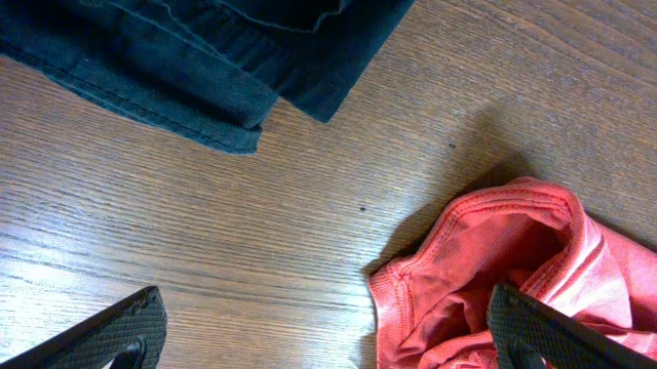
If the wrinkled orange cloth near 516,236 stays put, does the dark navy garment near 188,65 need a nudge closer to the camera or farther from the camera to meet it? Farther.
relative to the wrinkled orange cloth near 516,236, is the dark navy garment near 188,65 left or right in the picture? Left.
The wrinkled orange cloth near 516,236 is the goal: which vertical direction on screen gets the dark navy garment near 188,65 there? Down.
